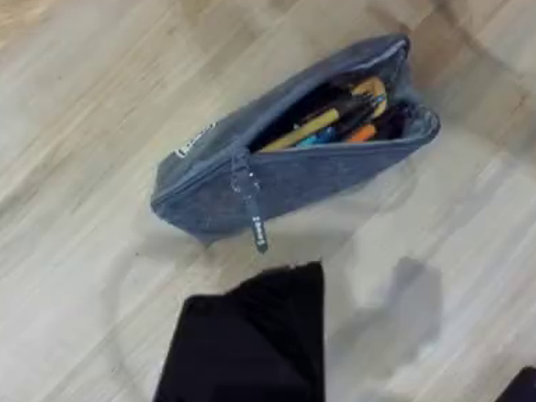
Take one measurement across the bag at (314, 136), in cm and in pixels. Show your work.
True span ≈ 22.8 cm
Edges: (179, 226), (408, 74)
Span in the image = √((408 - 179)² + (226 - 74)²) = 275 px
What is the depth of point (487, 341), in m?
0.461
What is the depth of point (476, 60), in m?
0.476
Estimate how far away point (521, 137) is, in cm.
47.8
